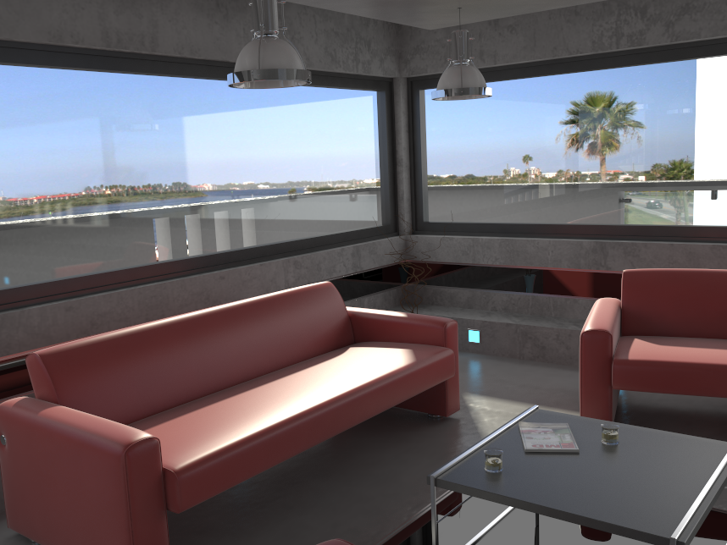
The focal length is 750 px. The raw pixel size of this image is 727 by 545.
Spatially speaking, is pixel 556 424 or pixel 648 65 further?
pixel 648 65

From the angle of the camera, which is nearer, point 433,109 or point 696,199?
point 696,199

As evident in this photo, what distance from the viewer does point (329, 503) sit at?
3802mm

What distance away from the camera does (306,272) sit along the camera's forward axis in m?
6.14

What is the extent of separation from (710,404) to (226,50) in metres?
4.10

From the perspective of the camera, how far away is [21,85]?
4275mm

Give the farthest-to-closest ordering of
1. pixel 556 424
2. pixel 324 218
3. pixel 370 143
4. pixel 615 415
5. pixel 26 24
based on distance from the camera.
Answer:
pixel 370 143
pixel 324 218
pixel 615 415
pixel 26 24
pixel 556 424

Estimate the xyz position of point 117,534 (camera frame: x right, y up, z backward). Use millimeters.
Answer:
(-980, -1044, -2961)

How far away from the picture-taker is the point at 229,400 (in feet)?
12.8

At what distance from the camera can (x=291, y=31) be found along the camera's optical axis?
5.85 metres

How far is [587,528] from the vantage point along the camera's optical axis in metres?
3.46

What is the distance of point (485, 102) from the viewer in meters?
6.80

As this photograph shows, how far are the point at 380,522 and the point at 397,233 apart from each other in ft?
13.3

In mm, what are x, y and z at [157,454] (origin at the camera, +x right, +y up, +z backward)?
(-829, -733, -2993)

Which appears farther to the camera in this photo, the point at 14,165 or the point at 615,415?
the point at 615,415

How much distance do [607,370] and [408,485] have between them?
4.58ft

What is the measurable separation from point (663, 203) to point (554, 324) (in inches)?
50.4

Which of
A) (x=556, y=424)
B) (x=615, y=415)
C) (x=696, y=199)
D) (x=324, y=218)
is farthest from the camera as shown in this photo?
(x=324, y=218)

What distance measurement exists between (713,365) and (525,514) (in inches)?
56.4

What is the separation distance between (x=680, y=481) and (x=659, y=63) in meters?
3.95

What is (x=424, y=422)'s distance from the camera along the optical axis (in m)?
4.90

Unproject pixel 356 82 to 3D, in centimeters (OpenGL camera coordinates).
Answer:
(-7, 169, -669)

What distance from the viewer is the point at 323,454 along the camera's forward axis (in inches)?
175
